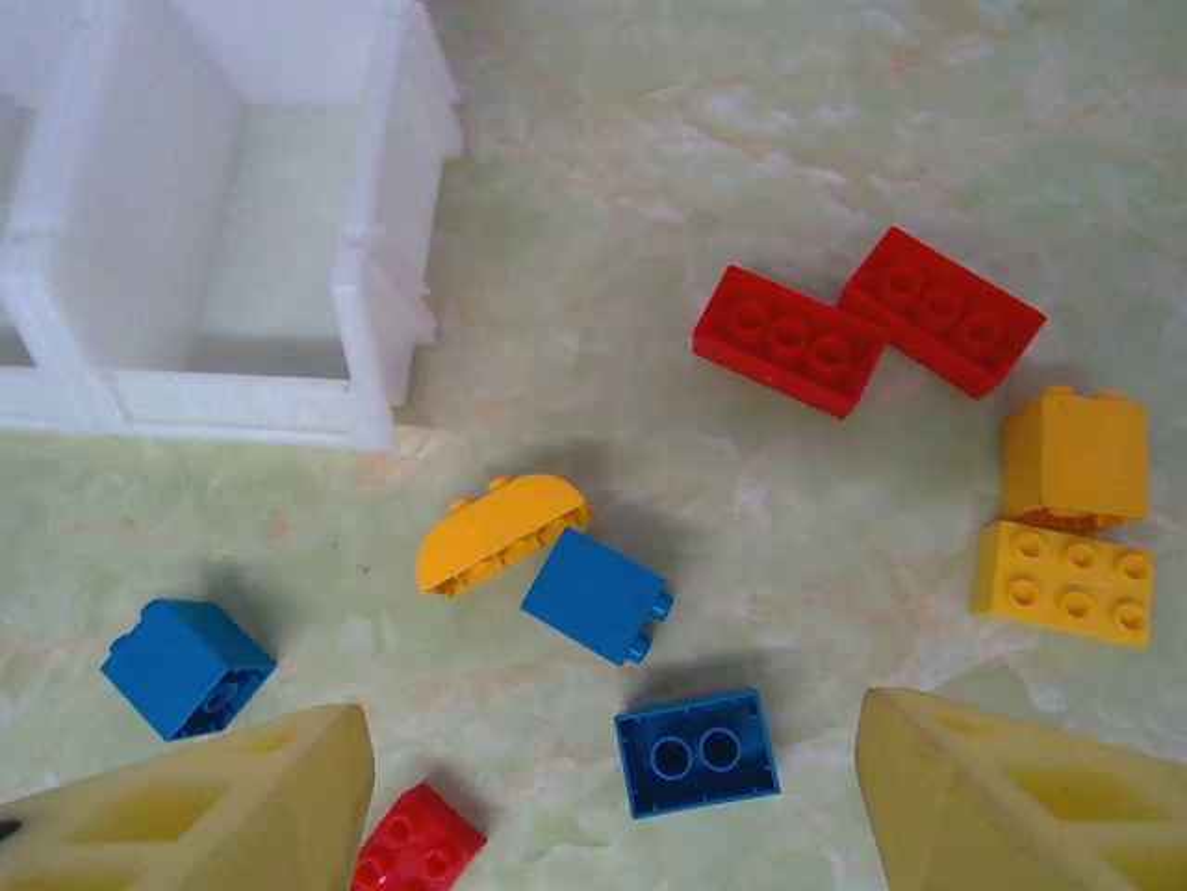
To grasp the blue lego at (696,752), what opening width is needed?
1.2 inches.

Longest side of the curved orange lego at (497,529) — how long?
2.4 inches.

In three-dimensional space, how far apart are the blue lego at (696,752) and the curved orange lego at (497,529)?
3.9 inches.

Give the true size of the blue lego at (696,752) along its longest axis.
1.9 inches.

